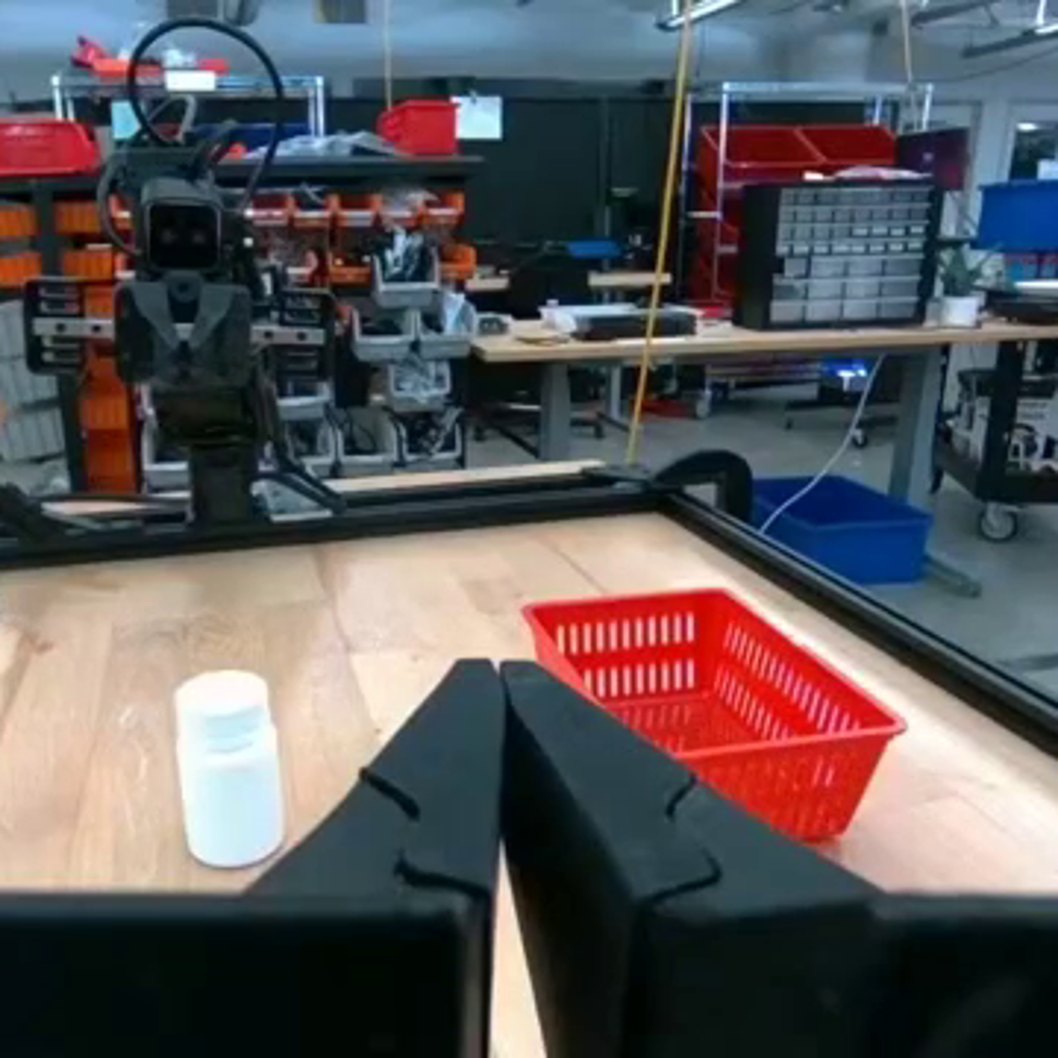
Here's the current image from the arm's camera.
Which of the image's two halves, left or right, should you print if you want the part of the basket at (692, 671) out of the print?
Left.
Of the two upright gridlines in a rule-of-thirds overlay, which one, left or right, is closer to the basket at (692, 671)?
Right.
